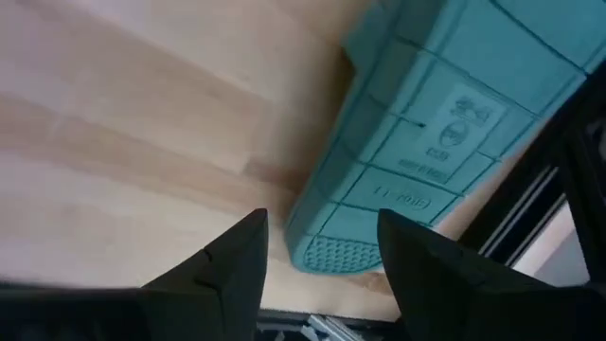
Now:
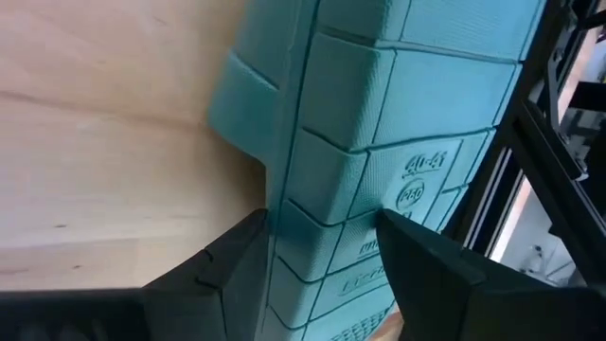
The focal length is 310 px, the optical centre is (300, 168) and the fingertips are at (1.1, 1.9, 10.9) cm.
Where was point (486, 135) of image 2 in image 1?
[530, 121]
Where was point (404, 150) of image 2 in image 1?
[459, 82]
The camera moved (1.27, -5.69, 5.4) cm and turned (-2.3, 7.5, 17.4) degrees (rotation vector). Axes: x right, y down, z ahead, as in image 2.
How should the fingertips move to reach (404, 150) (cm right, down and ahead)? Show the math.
Same point in image 1: (459, 82)
Lens distortion: small
With the camera's turn undone = (459, 82) rotated by (2.3, -7.5, -17.4) degrees = (380, 37)
Disparity in y = 37 - 150 = -113 px
Pixels from centre = 37 - 168 = -131 px
Depth = (focal length * move down - pixels from centre * move ahead) / disparity = (310 * (-5.69) - (-131) * 5.4) / (-113) = (-1763.9 - (-707.4)) / (-113) = -1056.5 / (-113) = 9.3 cm
Right of the camera = (x - centre x) * depth / focal length = (404 - 300) * 9.3 / 310 = 3.1 cm
Down from the camera = (y - centre y) * depth / focal length = (150 - 168) * 9.3 / 310 = -0.5 cm
From the fingertips = (right, down, depth) - fingertips = (3.1, -0.5, 9.3) - (1.1, 1.9, 10.9) = (2.0, -2.4, -1.6) cm
Is that point where the fingertips would close? no
